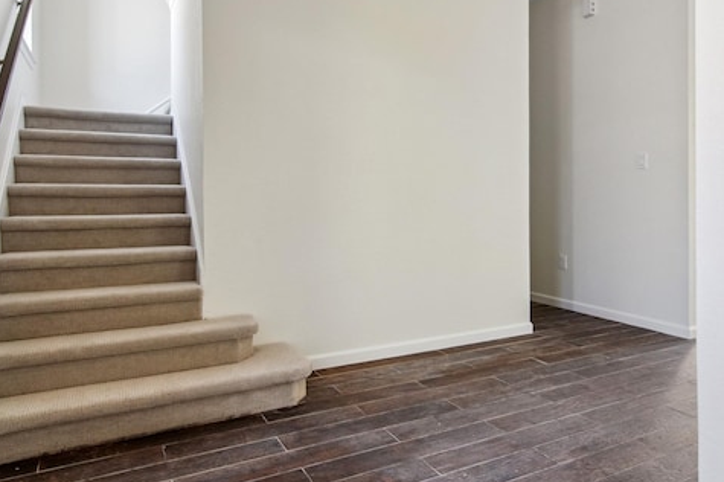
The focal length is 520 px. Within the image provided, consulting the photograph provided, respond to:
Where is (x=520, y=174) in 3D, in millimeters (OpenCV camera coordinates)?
(1163, -489, 3764)

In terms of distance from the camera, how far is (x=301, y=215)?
304 centimetres

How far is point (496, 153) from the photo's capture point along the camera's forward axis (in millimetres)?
3653

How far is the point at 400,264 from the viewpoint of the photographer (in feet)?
11.0

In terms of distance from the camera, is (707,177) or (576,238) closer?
(707,177)

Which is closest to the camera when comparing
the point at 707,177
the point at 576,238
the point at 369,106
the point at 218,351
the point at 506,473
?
the point at 707,177

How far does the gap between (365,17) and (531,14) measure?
2326 mm

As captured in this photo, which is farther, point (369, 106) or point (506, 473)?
point (369, 106)

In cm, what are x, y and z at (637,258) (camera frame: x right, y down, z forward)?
(209, 13, 391)

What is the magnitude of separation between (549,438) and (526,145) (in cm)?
223

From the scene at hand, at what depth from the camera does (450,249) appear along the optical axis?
3.51 m

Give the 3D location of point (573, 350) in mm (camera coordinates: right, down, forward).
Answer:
(1384, 705, 3418)

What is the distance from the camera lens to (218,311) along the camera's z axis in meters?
2.87

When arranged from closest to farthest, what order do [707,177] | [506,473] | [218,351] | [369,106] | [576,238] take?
[707,177], [506,473], [218,351], [369,106], [576,238]

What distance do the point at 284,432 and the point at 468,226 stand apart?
6.18 ft

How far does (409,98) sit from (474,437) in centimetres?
205

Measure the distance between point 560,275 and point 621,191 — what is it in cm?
94

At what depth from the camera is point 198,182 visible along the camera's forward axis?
9.72ft

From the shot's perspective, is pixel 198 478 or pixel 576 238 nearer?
pixel 198 478

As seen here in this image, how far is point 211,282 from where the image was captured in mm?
2859

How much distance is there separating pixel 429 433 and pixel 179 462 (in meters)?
1.01

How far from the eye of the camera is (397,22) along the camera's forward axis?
3.24 metres

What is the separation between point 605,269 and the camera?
4.17 metres
